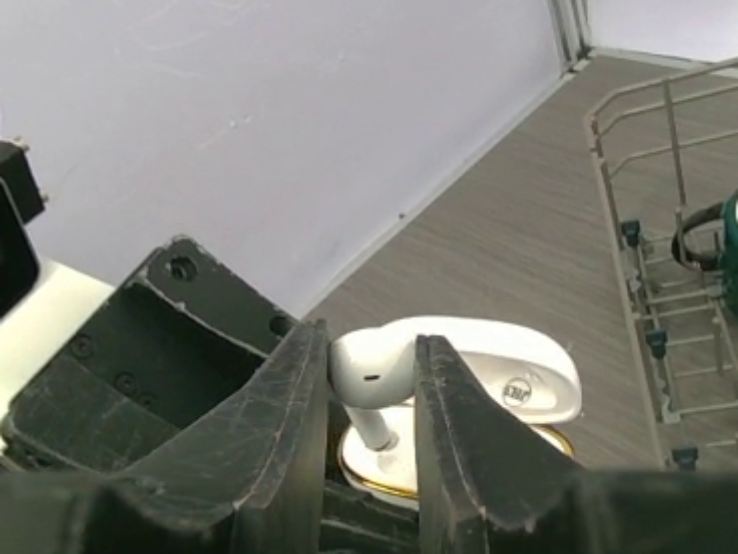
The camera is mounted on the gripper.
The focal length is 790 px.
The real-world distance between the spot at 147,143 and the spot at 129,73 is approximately six centimetres.
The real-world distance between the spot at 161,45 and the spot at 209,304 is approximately fifty-one centimetres.
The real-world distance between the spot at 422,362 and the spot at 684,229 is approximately forty-five centimetres.
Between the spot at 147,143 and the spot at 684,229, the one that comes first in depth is the spot at 684,229.
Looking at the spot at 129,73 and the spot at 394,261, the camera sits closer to the spot at 129,73.
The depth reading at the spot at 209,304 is twenty-one centimetres.
